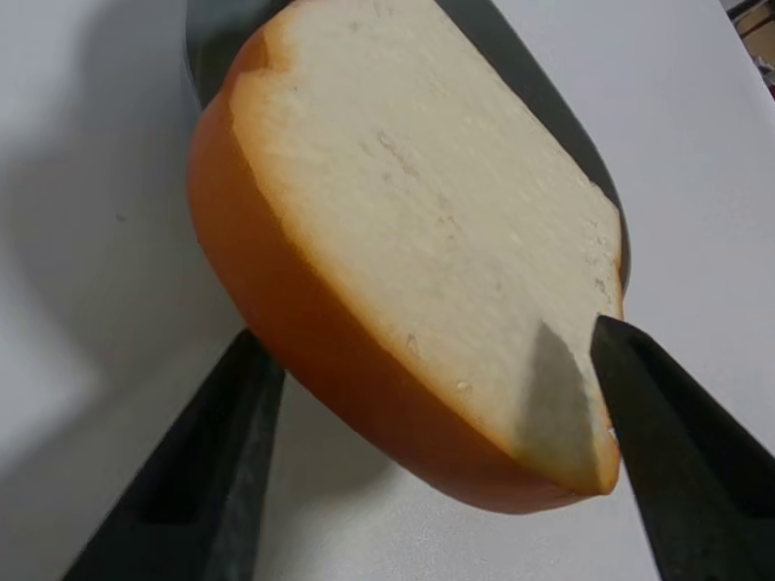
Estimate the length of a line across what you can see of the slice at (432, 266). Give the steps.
Real span ~ 10.0 cm
Opposite edges: (241, 50), (617, 475)
Span in pixels = sqrt((617 - 241)**2 + (475 - 50)**2) = 567 px
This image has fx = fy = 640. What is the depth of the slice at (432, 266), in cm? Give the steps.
Distance = focal length * real span / span in pixels = 640 * 10.0 / 567 = 11.3 cm
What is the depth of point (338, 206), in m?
0.10
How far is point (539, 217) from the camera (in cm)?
14.9
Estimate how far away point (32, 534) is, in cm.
10.0
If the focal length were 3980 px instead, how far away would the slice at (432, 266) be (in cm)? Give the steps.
Distance = focal length * real span / span in pixels = 3980 * 10.0 / 567 = 70.2 cm
